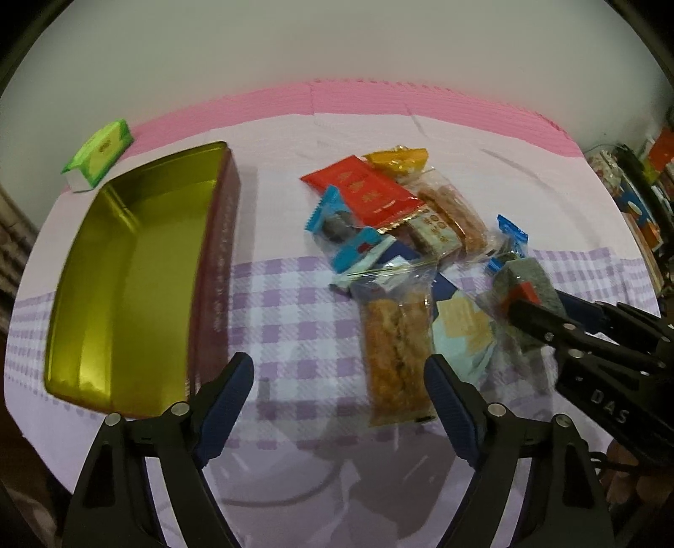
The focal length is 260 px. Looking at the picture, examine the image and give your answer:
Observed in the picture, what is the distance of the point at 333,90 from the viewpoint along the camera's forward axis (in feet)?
1.242

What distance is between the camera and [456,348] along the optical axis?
6.76 inches

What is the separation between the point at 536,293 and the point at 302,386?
200 millimetres

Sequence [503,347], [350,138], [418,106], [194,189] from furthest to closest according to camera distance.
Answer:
[418,106]
[350,138]
[194,189]
[503,347]

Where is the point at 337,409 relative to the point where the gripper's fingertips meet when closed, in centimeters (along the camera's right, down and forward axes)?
(0.0, 5.5, 4.3)

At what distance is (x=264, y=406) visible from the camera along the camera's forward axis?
0.572ft

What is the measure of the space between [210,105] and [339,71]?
10.50 inches

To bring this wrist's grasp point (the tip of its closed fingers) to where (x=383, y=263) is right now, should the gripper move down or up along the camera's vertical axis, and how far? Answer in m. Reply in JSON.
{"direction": "up", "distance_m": 0.053}

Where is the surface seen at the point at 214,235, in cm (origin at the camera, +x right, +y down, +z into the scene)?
(-10.5, -4.3, 19.8)

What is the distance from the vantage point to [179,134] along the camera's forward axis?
338 millimetres

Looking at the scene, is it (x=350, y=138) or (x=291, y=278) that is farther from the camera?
(x=350, y=138)

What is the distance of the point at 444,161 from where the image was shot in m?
0.292

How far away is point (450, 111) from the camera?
1.206 feet

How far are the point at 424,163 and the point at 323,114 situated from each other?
0.191 m

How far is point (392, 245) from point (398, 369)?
10.1 centimetres

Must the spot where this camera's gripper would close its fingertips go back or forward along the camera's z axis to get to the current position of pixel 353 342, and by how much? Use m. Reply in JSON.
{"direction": "forward", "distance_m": 0.067}

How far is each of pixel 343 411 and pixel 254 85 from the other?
55.2 cm

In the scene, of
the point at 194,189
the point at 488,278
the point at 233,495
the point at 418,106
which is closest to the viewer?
the point at 233,495

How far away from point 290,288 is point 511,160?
0.388 meters

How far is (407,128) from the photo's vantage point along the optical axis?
325 mm

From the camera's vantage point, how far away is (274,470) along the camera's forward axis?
0.152 meters

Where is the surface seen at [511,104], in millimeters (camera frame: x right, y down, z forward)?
(439, -460, 421)

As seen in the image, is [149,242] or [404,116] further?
[404,116]

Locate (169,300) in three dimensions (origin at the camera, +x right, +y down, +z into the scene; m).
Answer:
(-0.162, 0.014, 0.212)

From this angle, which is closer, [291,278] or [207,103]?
[291,278]

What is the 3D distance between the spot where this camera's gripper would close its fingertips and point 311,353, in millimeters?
68

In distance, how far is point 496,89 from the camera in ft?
1.300
